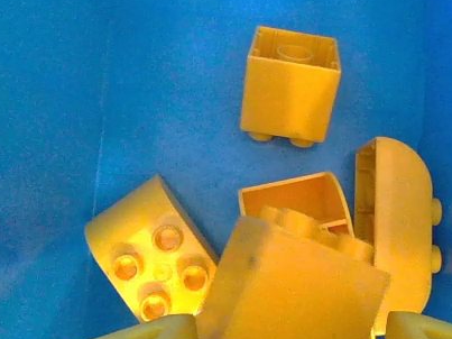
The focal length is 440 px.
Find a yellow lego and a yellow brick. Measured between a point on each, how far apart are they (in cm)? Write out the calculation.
Yellow lego: pixel (292, 67), depth ≈ 14.7 cm
Yellow brick: pixel (286, 318), depth ≈ 9.4 cm
Offset in the image plane ≈ 6.6 cm
Depth offset = 14.7 - 9.4 = 5.3 cm
Total distance = sqrt(offset in the image plane^2 + depth offset^2) = sqrt(6.6^2 + 5.3^2) = 8.5 cm
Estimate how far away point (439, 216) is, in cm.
14.9
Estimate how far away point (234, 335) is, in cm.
9.3
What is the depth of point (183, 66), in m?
0.175
